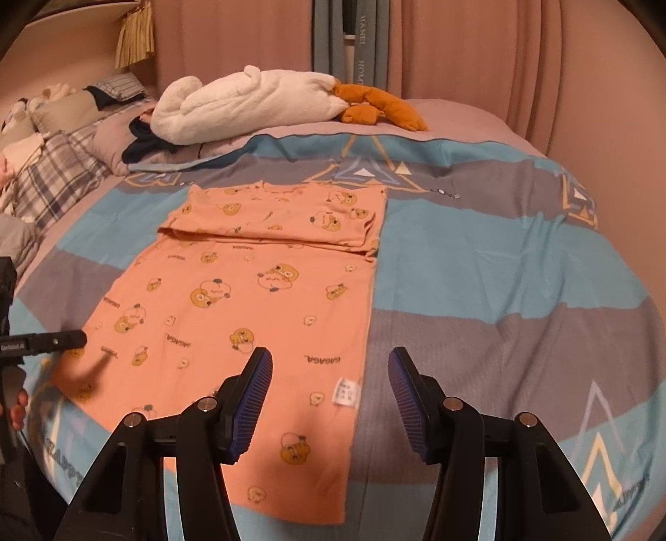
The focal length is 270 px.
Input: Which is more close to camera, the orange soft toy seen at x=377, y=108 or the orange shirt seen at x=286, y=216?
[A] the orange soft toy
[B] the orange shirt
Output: B
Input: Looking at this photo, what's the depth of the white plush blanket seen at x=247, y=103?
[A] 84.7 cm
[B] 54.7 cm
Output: B
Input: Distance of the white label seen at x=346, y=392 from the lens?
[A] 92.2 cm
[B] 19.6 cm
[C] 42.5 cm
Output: B
